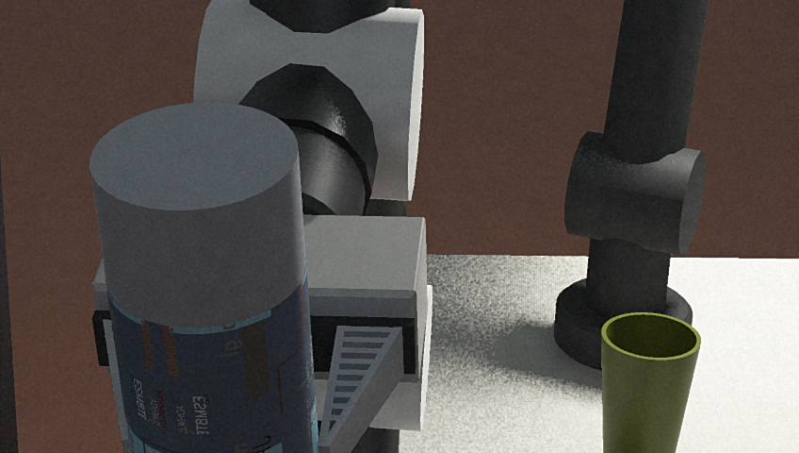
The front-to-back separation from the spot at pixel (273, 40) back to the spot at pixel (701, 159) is 0.59m.
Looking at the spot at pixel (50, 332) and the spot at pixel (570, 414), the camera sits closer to the spot at pixel (570, 414).
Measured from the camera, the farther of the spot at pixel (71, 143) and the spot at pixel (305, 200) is the spot at pixel (71, 143).
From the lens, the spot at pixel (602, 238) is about 1.35m away.
